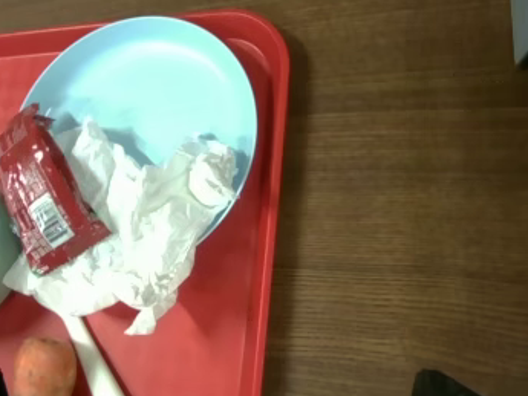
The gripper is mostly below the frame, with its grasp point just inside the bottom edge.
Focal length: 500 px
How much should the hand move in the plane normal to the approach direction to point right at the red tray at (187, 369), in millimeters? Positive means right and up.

[-12, -143]

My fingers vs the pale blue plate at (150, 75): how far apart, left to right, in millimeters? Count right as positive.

-41

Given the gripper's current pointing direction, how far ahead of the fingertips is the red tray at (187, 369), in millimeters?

163

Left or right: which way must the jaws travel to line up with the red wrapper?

left

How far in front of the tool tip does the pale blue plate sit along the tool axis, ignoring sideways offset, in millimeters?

294

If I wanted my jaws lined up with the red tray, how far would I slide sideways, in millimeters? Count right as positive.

-12

